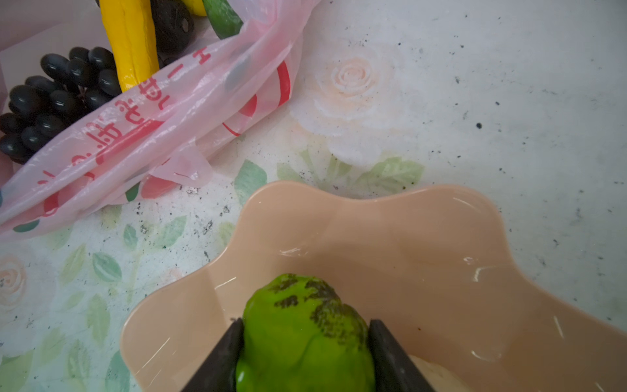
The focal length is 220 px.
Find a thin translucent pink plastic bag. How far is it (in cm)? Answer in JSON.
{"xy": [140, 147], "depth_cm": 13.6}
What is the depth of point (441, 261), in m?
0.125
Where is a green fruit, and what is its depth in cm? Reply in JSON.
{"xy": [305, 350], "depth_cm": 7.2}
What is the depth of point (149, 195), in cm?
17.9
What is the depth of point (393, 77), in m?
0.192
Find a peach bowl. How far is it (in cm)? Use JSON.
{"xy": [412, 256], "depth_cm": 13.3}
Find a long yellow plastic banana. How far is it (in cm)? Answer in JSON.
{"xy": [127, 17], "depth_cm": 15.7}
